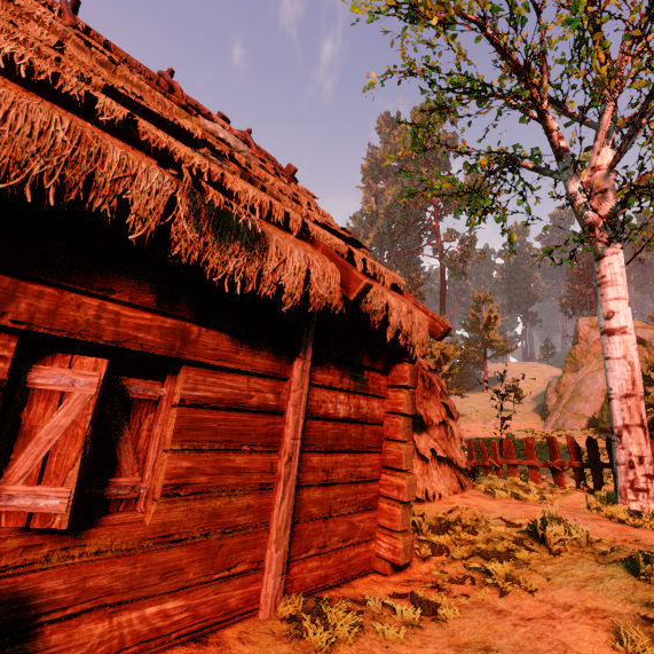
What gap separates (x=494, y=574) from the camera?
173 inches

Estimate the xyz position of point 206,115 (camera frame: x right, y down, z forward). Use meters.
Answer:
(-2.58, -4.53, 7.65)

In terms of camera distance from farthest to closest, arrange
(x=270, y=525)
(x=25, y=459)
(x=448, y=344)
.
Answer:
(x=448, y=344)
(x=270, y=525)
(x=25, y=459)

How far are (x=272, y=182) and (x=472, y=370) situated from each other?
68.4 m

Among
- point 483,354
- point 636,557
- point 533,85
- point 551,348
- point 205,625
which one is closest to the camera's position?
point 205,625

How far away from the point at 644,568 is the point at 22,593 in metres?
5.52

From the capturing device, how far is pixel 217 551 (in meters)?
3.25

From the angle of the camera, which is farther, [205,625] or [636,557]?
[636,557]

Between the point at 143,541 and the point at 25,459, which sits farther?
the point at 143,541

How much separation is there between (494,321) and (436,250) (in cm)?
2400

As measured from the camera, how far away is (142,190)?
8.57 ft

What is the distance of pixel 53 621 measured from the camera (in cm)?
237

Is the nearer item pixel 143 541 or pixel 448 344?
pixel 143 541

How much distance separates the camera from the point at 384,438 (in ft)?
17.1

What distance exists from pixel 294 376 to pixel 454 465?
4.83 m

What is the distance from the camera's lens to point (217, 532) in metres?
3.26

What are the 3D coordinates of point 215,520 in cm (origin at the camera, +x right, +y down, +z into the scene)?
(-100, 172, 326)

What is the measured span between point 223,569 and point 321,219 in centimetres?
468

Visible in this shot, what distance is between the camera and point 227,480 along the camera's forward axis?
11.1ft

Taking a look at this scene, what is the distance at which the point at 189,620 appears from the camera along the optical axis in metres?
3.04

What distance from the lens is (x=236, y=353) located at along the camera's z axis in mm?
3508

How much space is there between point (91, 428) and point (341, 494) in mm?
2998

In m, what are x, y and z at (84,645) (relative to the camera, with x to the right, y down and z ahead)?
(-1.67, 2.18, 2.49)
